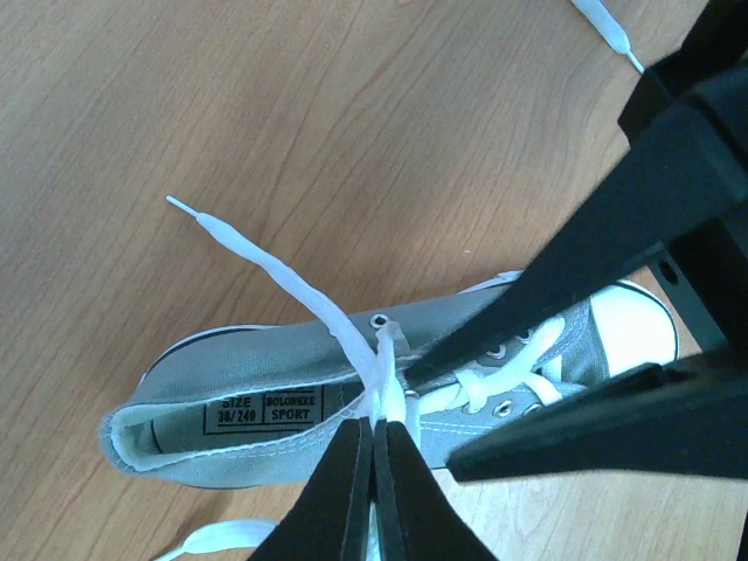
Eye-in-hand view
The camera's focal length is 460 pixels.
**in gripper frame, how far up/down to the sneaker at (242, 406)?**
Down 56 mm

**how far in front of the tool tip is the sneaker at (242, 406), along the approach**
79 mm

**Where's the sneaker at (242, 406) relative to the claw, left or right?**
Left

